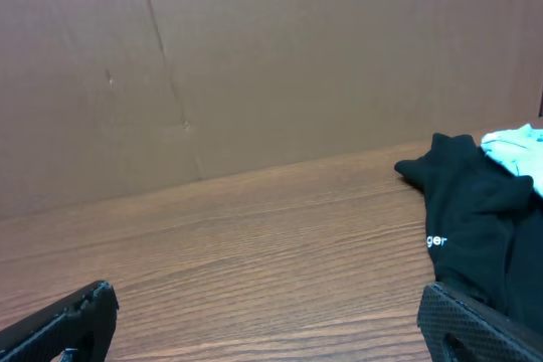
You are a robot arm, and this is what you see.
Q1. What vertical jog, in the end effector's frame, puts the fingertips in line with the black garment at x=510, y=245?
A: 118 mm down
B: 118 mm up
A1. A

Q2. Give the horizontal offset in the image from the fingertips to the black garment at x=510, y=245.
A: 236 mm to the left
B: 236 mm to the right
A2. B

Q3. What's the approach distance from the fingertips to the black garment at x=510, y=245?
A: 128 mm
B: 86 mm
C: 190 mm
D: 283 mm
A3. C

